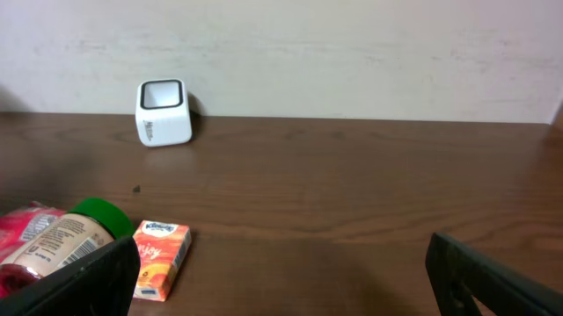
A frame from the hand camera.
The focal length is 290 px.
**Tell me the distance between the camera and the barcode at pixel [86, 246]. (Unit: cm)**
Around 23.9 centimeters.

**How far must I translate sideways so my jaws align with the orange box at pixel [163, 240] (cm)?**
11.5 centimeters to the left, more or less.

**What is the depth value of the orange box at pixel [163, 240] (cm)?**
Somewhere near 27.9 centimeters.

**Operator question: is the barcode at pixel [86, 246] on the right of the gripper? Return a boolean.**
false

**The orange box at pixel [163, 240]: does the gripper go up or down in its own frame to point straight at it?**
It's down.

